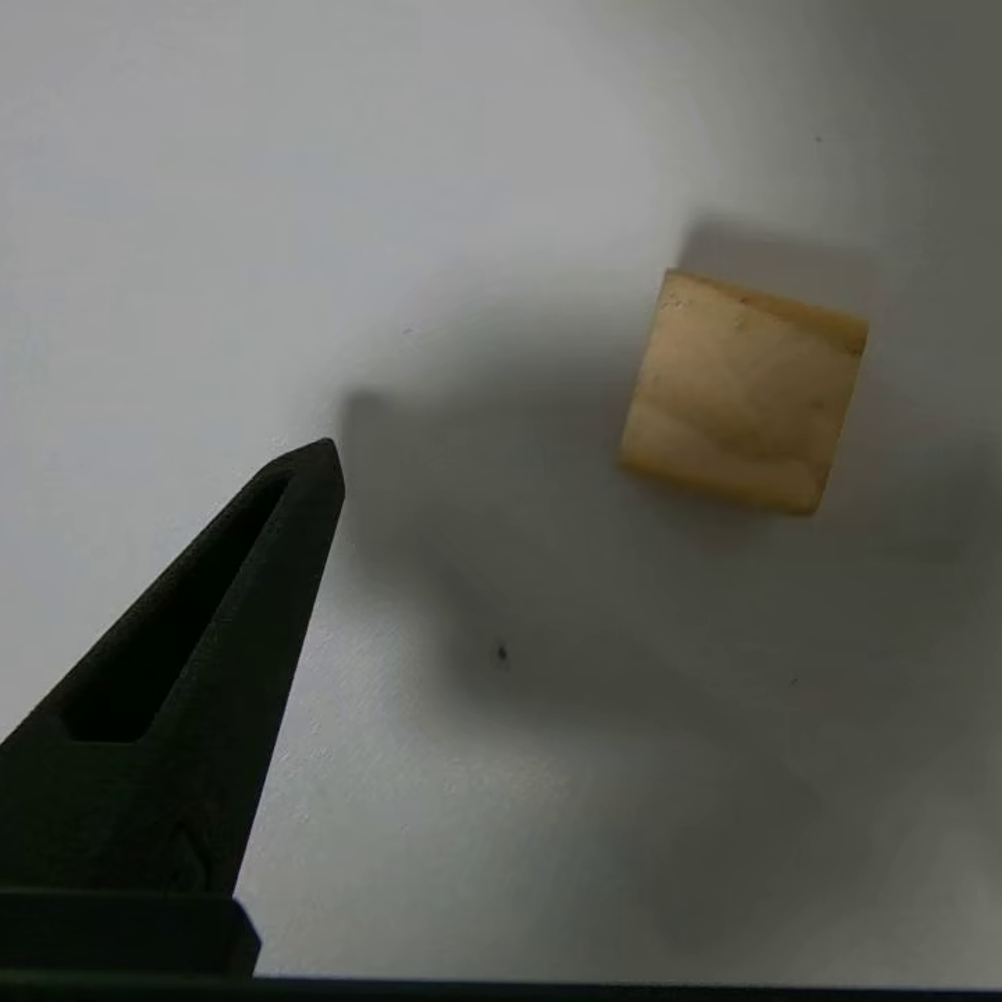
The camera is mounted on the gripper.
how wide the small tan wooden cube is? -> 2.5 cm, roughly.
